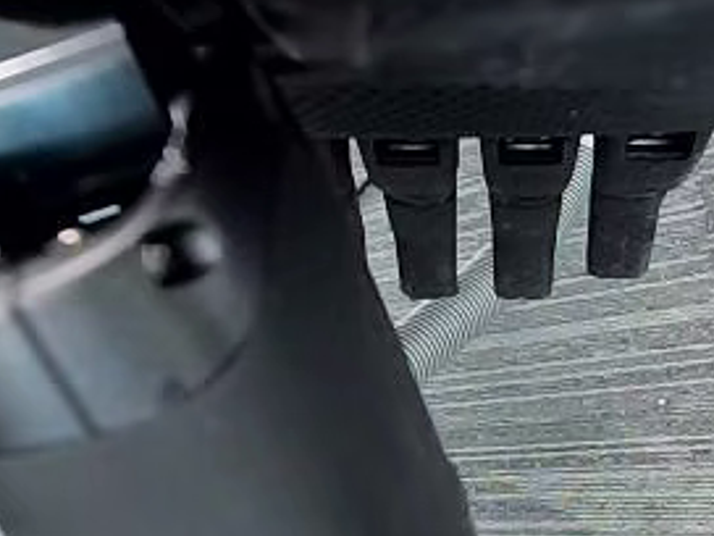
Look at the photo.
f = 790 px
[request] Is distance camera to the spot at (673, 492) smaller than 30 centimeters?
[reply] Nope.
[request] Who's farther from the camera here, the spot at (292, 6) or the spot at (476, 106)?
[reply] spot at (476, 106)
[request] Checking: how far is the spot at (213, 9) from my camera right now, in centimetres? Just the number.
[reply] 5.3
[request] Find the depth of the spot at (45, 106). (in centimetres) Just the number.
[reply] 5.3
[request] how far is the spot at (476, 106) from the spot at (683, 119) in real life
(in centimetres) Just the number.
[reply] 2.6
